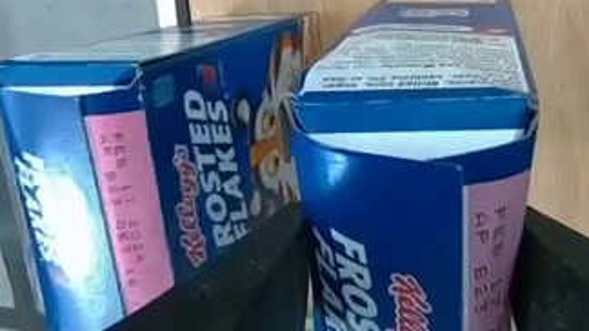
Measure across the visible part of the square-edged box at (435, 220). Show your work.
Physical span ≈ 3.3 cm
Opposite edges: (308, 220), (522, 220)
Apparent span = 522 - 308 = 214 px
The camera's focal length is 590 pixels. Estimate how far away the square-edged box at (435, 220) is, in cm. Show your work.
Distance from the camera = focal length * physical span / apparent span = 590 * 3.3 / 214 = 9.1 cm
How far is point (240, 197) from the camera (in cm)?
17.0
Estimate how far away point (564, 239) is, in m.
0.089
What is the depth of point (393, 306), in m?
0.091
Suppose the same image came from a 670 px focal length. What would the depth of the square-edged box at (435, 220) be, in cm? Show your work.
Distance from the camera = focal length * physical span / apparent span = 670 * 3.3 / 214 = 10.3 cm
